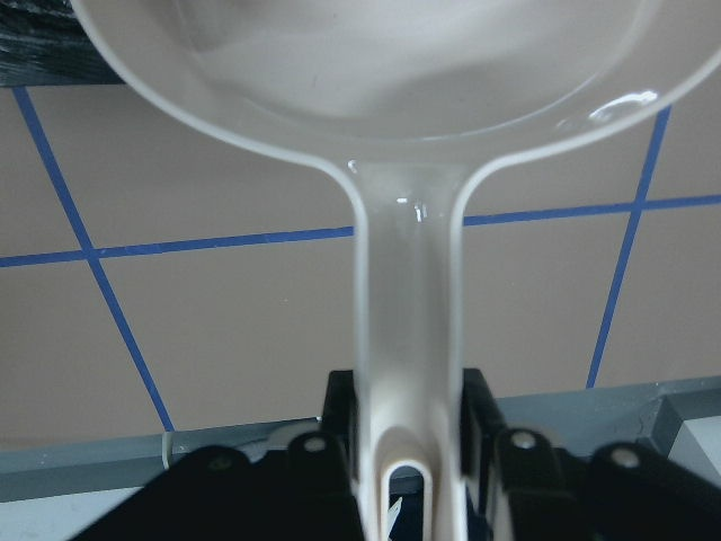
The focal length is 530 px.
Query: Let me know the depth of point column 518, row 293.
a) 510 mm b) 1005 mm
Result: a
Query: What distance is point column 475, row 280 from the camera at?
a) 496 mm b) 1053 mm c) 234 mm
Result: a
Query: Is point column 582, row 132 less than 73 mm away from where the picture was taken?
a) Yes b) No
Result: b
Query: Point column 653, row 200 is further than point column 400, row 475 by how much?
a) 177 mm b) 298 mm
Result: b
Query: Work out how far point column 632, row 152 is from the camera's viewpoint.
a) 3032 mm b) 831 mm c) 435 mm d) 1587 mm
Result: c
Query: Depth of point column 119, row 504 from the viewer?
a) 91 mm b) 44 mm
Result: a
